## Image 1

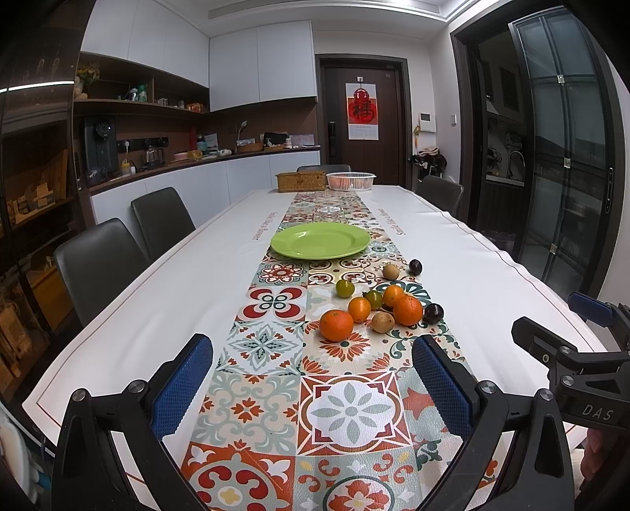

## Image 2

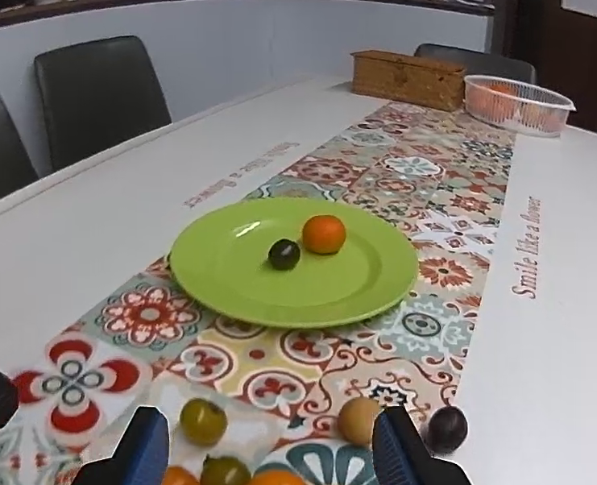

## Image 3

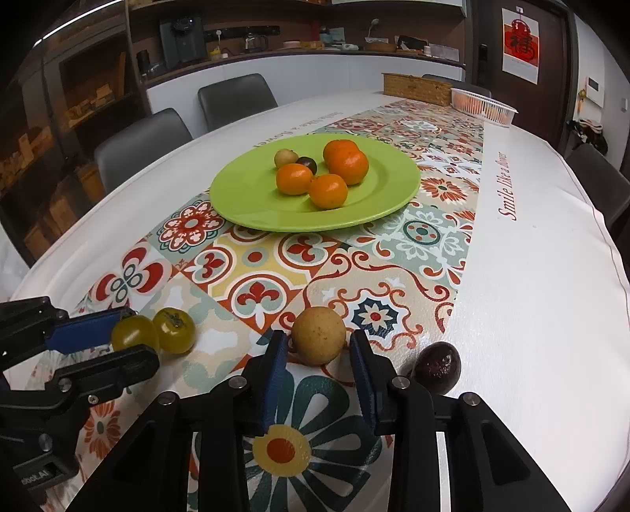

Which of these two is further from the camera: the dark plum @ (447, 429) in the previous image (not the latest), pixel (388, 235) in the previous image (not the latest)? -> Pixel (388, 235) in the previous image (not the latest).
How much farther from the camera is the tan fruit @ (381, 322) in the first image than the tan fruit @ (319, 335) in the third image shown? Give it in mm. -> 165 mm.
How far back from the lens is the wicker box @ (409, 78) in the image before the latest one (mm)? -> 1081 mm.
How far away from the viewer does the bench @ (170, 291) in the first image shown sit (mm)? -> 407 mm.
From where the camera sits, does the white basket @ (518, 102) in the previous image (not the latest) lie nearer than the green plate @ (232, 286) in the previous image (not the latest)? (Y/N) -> N.
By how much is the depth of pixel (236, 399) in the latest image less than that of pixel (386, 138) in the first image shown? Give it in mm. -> 2255 mm.
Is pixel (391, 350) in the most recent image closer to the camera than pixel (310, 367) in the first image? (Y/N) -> Y.
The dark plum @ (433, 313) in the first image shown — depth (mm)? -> 286 mm.
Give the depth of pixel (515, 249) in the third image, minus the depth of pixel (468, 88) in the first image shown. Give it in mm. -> -1137 mm.
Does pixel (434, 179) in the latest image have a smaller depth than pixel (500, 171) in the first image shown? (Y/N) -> Y.
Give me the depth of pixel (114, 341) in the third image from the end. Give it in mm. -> 273 mm.
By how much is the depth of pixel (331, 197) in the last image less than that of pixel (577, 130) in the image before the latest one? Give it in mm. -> 879 mm.
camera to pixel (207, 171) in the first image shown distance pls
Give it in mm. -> 1717 mm.
